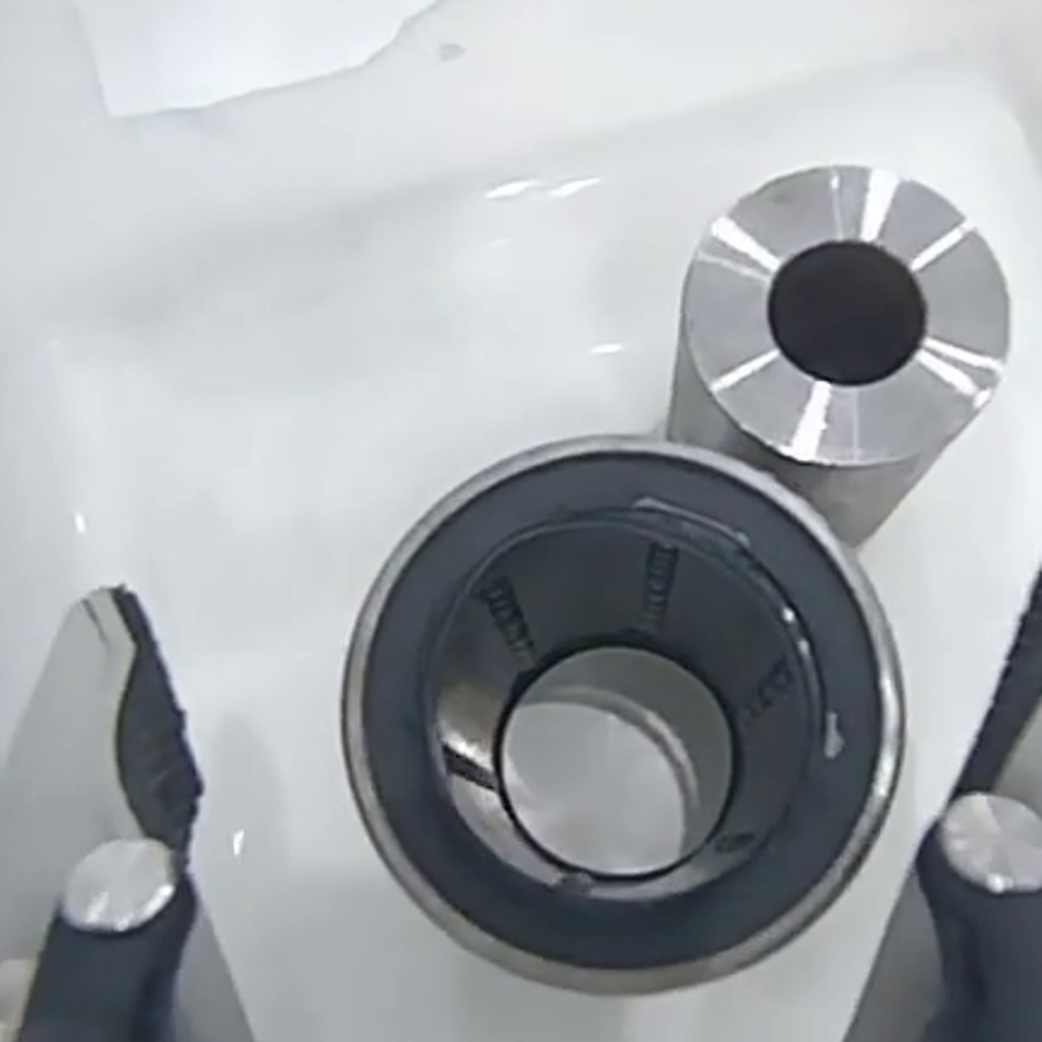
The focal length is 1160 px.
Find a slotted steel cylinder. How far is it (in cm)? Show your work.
Pixel: (845, 367)
Opposite edges: (695, 249), (975, 415)
Size in pixels = sqrt((975 - 695)**2 + (415 - 249)**2) = 326 px
Actual size ~ 3.8 cm
Distance = focal length * actual size / size in pixels = 1160 * 3.8 / 326 = 13.5 cm
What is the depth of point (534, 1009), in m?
0.168
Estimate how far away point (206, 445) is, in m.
0.188
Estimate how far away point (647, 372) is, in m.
0.187
